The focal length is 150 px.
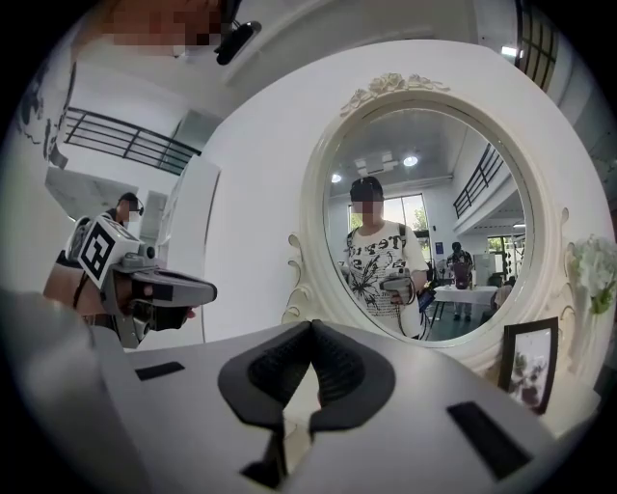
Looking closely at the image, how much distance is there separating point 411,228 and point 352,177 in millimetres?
188

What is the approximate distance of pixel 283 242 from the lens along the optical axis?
1.481 feet

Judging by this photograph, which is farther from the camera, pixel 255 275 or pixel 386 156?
pixel 255 275

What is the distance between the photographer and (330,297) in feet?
0.892

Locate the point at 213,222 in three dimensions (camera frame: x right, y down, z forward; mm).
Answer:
(-671, -178, 889)

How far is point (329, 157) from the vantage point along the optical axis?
1.117ft

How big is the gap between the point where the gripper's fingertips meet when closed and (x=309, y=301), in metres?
0.210

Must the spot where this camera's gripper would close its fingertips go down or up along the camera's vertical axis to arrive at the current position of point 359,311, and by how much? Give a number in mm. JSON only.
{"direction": "down", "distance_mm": 67}

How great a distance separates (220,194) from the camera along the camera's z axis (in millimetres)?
901

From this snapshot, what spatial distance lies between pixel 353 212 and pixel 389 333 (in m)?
0.266

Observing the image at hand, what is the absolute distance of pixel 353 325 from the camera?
23.9 centimetres

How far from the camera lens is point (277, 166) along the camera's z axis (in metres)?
0.534

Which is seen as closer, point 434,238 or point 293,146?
point 434,238

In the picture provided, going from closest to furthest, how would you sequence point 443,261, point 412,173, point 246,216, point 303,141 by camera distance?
point 443,261 < point 412,173 < point 303,141 < point 246,216

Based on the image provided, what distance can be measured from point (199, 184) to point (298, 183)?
960 millimetres

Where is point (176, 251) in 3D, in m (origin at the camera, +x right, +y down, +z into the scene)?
(-0.899, 0.021, 0.776)

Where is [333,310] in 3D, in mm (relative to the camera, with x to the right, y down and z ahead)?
(42, 119, 265)

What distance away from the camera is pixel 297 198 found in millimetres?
444

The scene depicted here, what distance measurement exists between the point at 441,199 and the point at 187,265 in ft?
4.258

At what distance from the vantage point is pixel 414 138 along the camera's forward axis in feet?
0.893

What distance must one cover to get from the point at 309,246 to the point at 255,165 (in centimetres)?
59.2

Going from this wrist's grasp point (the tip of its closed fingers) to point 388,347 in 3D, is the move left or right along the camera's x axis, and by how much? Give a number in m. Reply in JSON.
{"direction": "right", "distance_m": 0.049}

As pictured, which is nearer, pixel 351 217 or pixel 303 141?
pixel 351 217

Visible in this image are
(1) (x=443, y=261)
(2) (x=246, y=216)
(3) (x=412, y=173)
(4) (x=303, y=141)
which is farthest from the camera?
(2) (x=246, y=216)

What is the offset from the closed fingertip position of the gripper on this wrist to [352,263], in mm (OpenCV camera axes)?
(95, -19, 198)

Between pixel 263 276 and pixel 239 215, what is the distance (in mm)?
357

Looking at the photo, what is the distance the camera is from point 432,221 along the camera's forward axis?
0.248m
